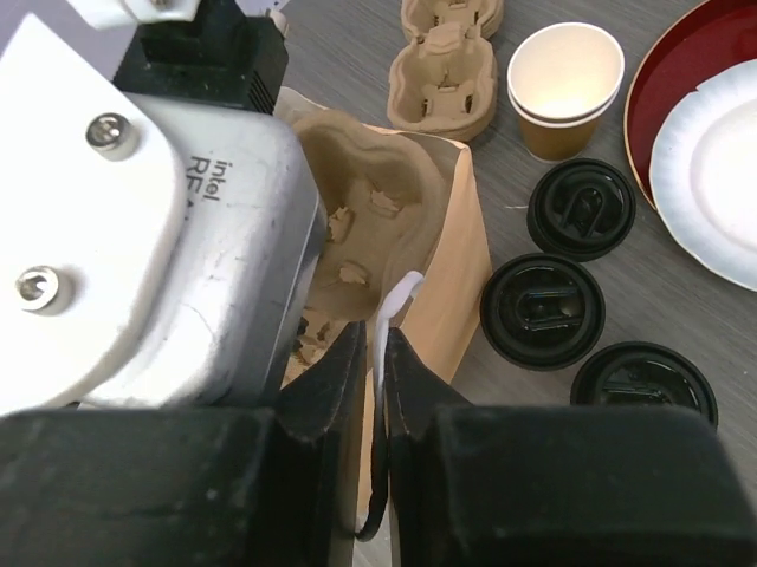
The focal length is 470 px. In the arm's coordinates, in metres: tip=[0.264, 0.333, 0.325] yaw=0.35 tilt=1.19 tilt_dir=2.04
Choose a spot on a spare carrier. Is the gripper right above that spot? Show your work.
Spare carrier: pixel (450, 41)
Spot straight below the gripper: (371, 338)
Gap right in the picture ≈ 0.005 m
Gap up in the picture ≈ 0.335 m
Picture right, in the arm's axes = (cos(yaw), sin(yaw)) = (cos(0.35), sin(0.35)) = (0.939, 0.343)
Picture up, in the arm's axes = (-sin(yaw), cos(yaw)) = (-0.343, 0.939)
Move = gap right * picture right + gap up * picture up = 0.005 * (0.939, 0.343) + 0.335 * (-0.343, 0.939) = (-0.110, 0.316) m
New position = tip + move = (0.264, 0.333) + (-0.110, 0.316) = (0.154, 0.649) m
Length of the move = sqrt((-0.110)^2 + 0.316^2) = 0.335 m
Lined up (within 0.02 m)? 0.335 >= 0.02, so no
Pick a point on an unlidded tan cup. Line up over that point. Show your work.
Unlidded tan cup: pixel (565, 83)
Spot straight below the gripper: (371, 338)
Gap right in the picture ≈ 0.099 m
Gap up in the picture ≈ 0.235 m
Picture right, in the arm's axes = (cos(yaw), sin(yaw)) = (cos(0.35), sin(0.35)) = (0.939, 0.343)
Picture up, in the arm's axes = (-sin(yaw), cos(yaw)) = (-0.343, 0.939)
Move = gap right * picture right + gap up * picture up = 0.099 * (0.939, 0.343) + 0.235 * (-0.343, 0.939) = (0.012, 0.255) m
New position = tip + move = (0.264, 0.333) + (0.012, 0.255) = (0.276, 0.588) m
Length of the move = sqrt(0.012^2 + 0.255^2) = 0.255 m
Lined up to begin with (within 0.02 m)? 0.255 >= 0.02, so no
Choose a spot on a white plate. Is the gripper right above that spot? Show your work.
White plate: pixel (716, 165)
Spot straight below the gripper: (371, 338)
Gap right in the picture ≈ 0.222 m
Gap up in the picture ≈ 0.189 m
Picture right, in the arm's axes = (cos(yaw), sin(yaw)) = (cos(0.35), sin(0.35)) = (0.939, 0.343)
Picture up, in the arm's axes = (-sin(yaw), cos(yaw)) = (-0.343, 0.939)
Move = gap right * picture right + gap up * picture up = 0.222 * (0.939, 0.343) + 0.189 * (-0.343, 0.939) = (0.144, 0.254) m
New position = tip + move = (0.264, 0.333) + (0.144, 0.254) = (0.408, 0.587) m
Length of the move = sqrt(0.144^2 + 0.254^2) = 0.292 m
Lined up (within 0.02 m)? 0.292 >= 0.02, so no
